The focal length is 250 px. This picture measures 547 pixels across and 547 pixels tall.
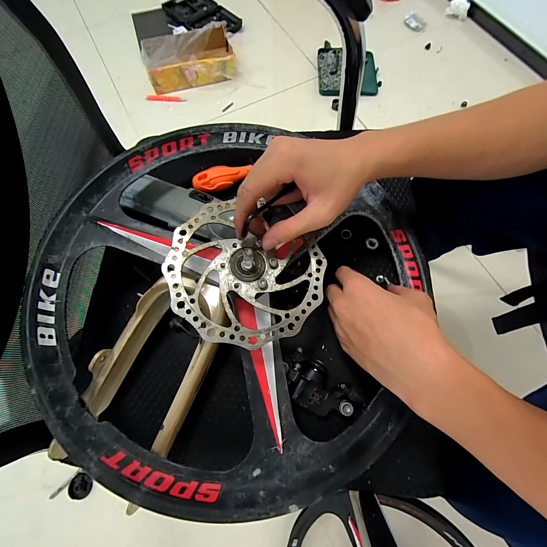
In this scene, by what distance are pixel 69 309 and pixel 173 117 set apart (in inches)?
38.42

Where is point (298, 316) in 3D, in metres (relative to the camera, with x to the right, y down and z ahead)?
(0.023, 0.040, 0.234)

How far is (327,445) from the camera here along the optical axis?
0.233 metres

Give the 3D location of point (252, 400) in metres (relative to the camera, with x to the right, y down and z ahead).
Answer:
(-0.020, 0.121, 0.239)

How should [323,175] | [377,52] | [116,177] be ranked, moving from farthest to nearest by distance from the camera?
[377,52] > [116,177] > [323,175]

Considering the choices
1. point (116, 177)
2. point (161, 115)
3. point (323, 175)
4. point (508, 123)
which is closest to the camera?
point (323, 175)

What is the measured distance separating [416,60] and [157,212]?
1.384 m

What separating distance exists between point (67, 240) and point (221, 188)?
0.619ft

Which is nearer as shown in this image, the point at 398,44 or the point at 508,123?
the point at 508,123

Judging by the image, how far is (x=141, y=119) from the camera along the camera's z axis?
96.9 cm

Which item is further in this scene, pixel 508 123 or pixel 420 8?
pixel 420 8

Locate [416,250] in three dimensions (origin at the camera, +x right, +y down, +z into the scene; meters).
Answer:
(0.171, -0.027, 0.301)

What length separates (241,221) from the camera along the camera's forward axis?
0.716 feet

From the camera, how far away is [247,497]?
20.9cm

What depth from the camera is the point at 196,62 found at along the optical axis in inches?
37.15

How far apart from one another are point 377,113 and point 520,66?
0.627 meters

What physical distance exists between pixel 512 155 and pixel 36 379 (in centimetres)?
46.9

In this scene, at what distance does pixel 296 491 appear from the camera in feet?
0.693

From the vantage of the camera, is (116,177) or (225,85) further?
(225,85)

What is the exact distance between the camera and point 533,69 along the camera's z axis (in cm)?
101.8

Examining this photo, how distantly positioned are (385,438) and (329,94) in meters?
1.199

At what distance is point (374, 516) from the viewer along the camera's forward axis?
0.803 feet

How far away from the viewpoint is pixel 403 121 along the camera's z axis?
3.440 feet
